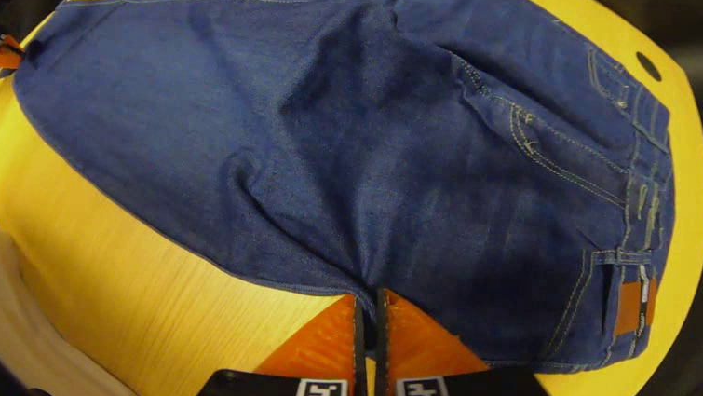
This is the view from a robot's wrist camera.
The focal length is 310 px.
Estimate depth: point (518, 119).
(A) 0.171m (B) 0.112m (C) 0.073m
A
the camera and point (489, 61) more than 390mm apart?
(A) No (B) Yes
A
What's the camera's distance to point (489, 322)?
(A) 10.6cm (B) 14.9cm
B
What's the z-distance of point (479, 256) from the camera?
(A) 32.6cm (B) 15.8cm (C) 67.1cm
B
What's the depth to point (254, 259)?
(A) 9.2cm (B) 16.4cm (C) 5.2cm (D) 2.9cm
B
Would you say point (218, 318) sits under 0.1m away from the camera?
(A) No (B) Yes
A
